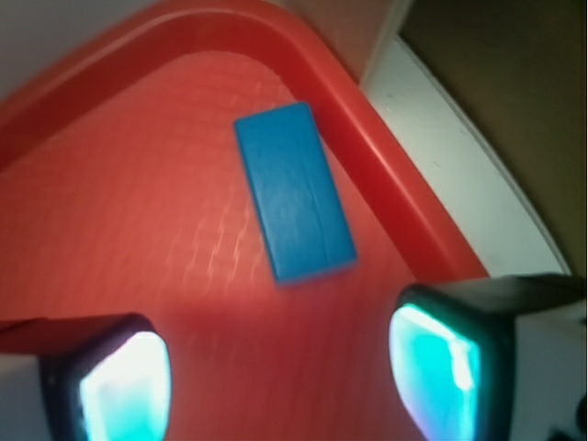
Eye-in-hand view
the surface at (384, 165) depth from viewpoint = 11 centimetres
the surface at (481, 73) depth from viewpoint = 12 centimetres
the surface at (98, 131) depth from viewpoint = 13 centimetres
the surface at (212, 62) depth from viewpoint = 14 centimetres
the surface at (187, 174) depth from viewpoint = 13 centimetres
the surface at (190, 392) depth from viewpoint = 11 centimetres
